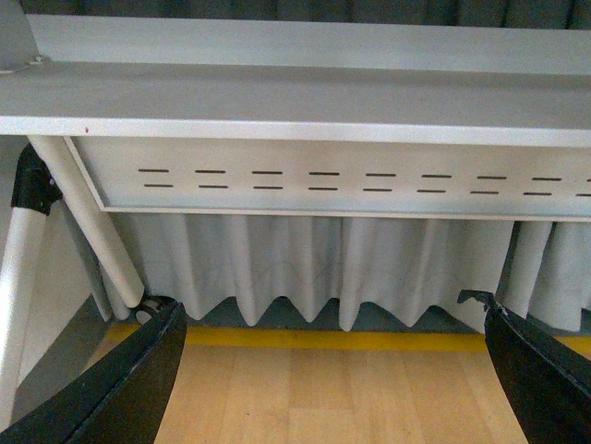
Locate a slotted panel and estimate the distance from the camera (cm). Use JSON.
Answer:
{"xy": [332, 180], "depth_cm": 58.1}

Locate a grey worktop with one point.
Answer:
[295,103]

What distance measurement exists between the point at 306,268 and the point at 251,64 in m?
0.398

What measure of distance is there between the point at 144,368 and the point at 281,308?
0.823m

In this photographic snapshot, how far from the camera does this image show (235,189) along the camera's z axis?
590 millimetres

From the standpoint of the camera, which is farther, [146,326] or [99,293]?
[99,293]

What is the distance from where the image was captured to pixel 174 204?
59.8cm

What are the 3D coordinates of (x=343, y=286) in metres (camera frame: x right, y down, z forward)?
(0.100, 0.123, 0.775)

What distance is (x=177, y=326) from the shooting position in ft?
0.305

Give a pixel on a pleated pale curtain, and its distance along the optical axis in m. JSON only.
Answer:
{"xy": [305, 268], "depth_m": 0.764}

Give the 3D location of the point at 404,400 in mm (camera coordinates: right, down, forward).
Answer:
(212, 334, 709)

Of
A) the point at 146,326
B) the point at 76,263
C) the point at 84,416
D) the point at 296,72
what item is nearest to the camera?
the point at 84,416

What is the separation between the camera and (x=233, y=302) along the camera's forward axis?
87.5 centimetres

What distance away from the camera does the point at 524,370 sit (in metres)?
0.081

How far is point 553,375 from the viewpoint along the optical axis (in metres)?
0.074

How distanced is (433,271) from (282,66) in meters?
0.507

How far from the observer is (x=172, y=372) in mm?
90

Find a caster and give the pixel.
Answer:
[149, 310]

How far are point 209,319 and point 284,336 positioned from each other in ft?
0.602

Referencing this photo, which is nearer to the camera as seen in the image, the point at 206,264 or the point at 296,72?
the point at 296,72

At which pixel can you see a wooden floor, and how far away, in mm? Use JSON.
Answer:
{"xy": [332, 399], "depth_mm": 708}

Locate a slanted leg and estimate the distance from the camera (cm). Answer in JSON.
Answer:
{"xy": [88, 217], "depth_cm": 58.0}

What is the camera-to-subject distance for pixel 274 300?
887mm
